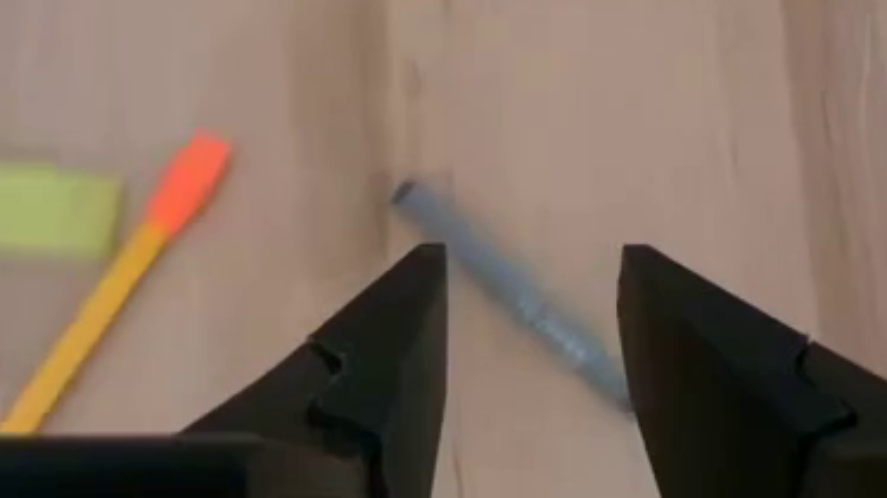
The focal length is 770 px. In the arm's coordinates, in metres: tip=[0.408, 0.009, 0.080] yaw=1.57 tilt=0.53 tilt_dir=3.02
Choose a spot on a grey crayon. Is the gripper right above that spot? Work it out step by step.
Grey crayon: pixel (503, 292)
Spot straight below the gripper: (489, 274)
Error right in the picture ≈ 0.004 m
Error up in the picture ≈ -0.005 m
Picture right, in the arm's axes = (cos(yaw), sin(yaw)) = (cos(1.57), sin(1.57)) = (0.001, 1.000)
Picture up, in the arm's axes = (-sin(yaw), cos(yaw)) = (-1.000, 0.001)
Move = error right × picture right + error up × picture up = 0.004 × (0.001, 1.000) + (-0.005) × (-1.000, 0.001) = (0.005, 0.004) m
Target = tip + move = (0.408, 0.009) + (0.005, 0.004) = (0.413, 0.013) m
Distance to move = √(0.005² + 0.004²) = 0.006 m
Lined up (within 0.02 m)? 0.006 < 0.02, so yes
